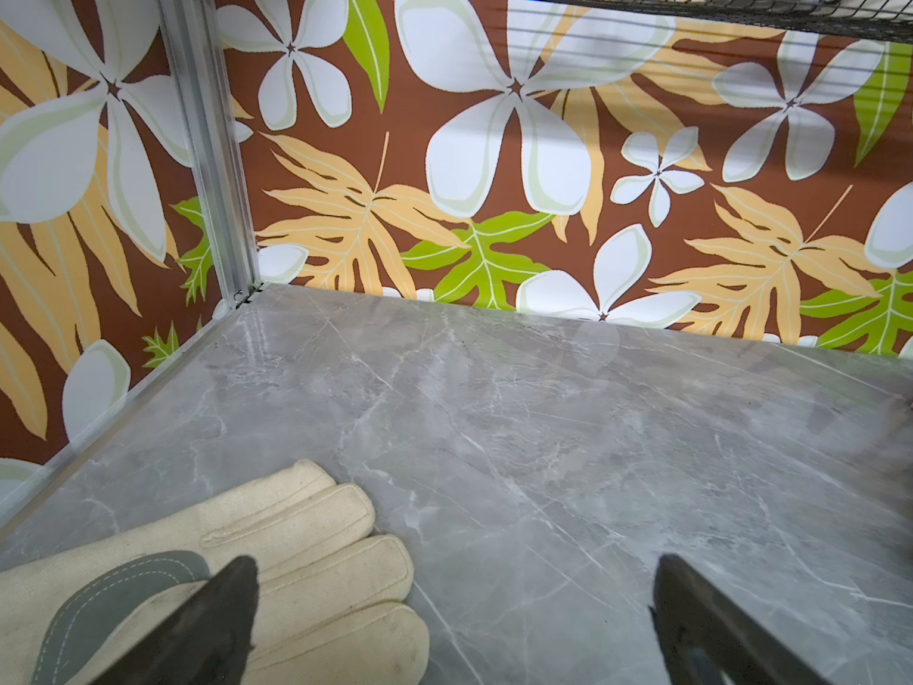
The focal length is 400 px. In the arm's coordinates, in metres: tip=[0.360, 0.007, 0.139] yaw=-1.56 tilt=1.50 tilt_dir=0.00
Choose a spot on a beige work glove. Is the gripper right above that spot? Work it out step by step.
Beige work glove: pixel (6, 642)
Going straight down, the gripper lands: below the image
Error right in the image: about -0.187 m
Error up in the image: about 0.039 m
Image right, in the arm's axes = (cos(yaw), sin(yaw)) = (cos(-1.56), sin(-1.56)) = (0.011, -1.000)
Image up, in the arm's axes = (-sin(yaw), cos(yaw)) = (1.000, 0.011)
Move = error right * image right + error up * image up = -0.187 * (0.011, -1.000) + 0.039 * (1.000, 0.011) = (0.037, 0.187) m
Goal = tip + move = (0.360, 0.007) + (0.037, 0.187) = (0.397, 0.194) m
Length of the move = sqrt(0.037^2 + 0.187^2) = 0.191 m
Lined up (within 0.02 m)? 0.191 >= 0.02, so no
